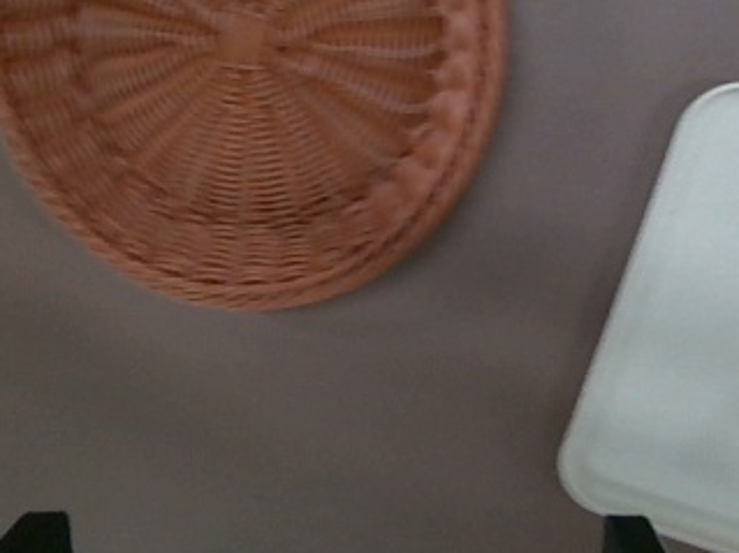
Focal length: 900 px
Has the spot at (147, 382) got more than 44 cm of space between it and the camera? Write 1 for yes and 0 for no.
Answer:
1
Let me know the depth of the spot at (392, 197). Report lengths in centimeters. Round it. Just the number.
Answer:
49
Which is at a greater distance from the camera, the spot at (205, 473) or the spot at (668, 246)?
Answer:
spot at (205, 473)
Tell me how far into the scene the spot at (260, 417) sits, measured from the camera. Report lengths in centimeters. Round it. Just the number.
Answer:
58
